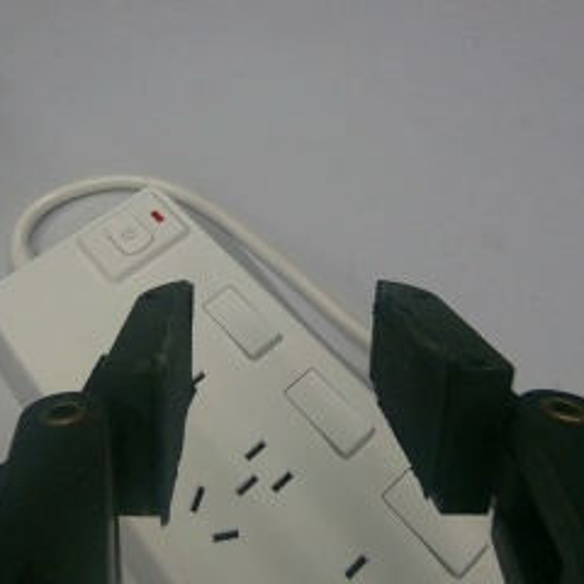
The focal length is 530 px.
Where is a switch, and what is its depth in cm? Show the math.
Position in the image: (346, 431)
Edge pixels: (297, 381), (361, 445)
Apparent size = sqrt((361 - 297)^2 + (445 - 381)^2) = 91 px
Actual size ≈ 2.8 cm
Distance = focal length * actual size / apparent size = 530 * 2.8 / 91 = 16.3 cm
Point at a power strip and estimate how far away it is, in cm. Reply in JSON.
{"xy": [300, 507], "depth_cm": 15.7}
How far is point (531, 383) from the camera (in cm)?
19.9
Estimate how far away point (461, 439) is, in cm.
7.5
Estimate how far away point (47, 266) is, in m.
0.20
